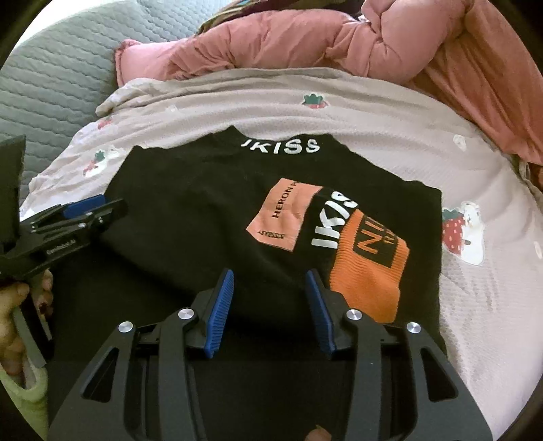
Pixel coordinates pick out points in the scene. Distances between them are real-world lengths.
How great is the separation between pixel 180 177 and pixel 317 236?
0.159 meters

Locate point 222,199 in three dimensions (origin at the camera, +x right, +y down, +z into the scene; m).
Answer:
(-0.040, -0.020, 0.173)

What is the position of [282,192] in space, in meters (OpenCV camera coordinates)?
(0.011, -0.026, 0.173)

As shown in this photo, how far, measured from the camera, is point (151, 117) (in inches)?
14.43

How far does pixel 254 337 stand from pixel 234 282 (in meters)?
0.038

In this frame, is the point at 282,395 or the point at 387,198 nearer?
the point at 282,395

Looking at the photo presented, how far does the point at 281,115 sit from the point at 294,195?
0.188m

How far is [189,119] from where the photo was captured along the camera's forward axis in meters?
0.312

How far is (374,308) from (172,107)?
51.1cm

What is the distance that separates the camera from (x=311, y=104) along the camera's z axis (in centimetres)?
30.8

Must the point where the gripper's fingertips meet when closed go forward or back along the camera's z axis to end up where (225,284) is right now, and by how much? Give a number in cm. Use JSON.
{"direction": "back", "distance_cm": 2.2}

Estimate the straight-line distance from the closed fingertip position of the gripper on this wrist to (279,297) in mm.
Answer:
13

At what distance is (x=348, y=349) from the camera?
0.062 m

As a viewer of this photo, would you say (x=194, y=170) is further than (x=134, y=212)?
Yes

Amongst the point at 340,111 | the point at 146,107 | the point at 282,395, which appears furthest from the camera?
the point at 146,107

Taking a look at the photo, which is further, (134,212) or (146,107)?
(146,107)

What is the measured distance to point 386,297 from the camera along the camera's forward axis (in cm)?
11.3

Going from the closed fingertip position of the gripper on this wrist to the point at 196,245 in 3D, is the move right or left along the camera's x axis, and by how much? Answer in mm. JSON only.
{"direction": "left", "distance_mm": 55}

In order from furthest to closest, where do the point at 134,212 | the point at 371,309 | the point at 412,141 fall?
the point at 412,141
the point at 134,212
the point at 371,309

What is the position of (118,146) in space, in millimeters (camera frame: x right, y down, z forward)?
(-299, -152, 310)

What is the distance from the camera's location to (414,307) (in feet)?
0.369

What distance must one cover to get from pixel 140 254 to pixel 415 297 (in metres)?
0.208

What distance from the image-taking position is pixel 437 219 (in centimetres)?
15.0

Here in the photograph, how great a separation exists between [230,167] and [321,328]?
7.32 inches

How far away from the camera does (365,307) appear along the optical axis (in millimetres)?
113

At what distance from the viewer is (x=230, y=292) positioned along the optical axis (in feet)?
0.373

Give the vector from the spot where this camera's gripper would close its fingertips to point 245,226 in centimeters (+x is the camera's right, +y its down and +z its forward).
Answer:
(-1.9, -3.4, 2.6)
